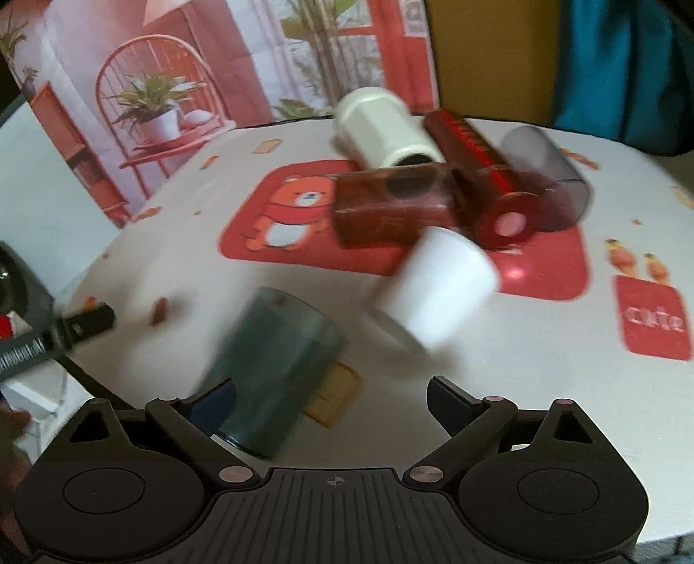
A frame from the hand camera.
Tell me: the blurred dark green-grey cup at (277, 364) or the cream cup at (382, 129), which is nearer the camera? Between the blurred dark green-grey cup at (277, 364) and the cream cup at (382, 129), the lens is nearest to the blurred dark green-grey cup.
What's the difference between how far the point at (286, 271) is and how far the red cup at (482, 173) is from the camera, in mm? The difference in camera distance, the point at (286, 271) minus the red cup at (482, 173), is 61mm.
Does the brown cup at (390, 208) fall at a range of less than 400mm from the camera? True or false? true
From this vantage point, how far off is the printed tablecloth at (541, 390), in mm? The camera sees the printed tablecloth at (541, 390) at a depth of 179mm.
